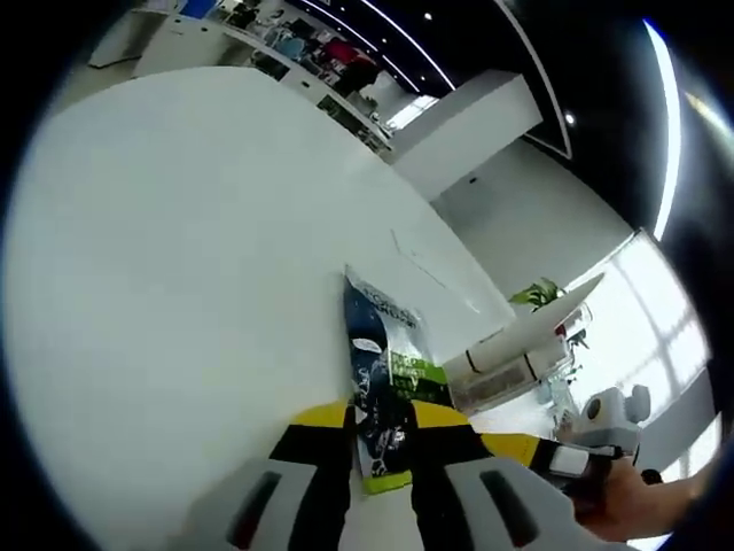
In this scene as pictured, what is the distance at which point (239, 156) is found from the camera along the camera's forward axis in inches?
6.56

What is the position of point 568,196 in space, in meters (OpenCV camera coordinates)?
(2.288, -1.136, 2.079)

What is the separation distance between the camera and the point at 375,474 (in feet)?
0.334

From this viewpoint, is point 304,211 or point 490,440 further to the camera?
point 304,211

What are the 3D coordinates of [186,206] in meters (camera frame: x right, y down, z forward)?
(-0.114, -0.051, 0.103)

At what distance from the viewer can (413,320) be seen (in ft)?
0.741

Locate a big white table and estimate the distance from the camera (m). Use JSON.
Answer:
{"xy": [172, 287], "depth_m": 0.080}

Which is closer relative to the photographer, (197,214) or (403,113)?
(197,214)

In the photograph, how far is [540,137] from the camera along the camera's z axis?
233.5 centimetres

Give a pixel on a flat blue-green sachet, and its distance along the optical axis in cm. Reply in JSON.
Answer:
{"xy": [384, 390], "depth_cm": 14.5}

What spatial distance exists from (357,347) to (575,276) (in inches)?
105.10

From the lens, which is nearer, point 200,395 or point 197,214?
point 200,395

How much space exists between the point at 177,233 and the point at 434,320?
10.48 inches

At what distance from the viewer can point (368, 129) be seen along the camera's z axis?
5.836 ft

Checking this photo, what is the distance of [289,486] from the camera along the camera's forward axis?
0.048 meters

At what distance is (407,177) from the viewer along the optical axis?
95.33 inches

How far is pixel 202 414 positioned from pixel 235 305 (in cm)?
5.6

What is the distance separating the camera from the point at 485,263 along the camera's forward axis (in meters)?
2.624

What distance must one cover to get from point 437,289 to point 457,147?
98.40 inches
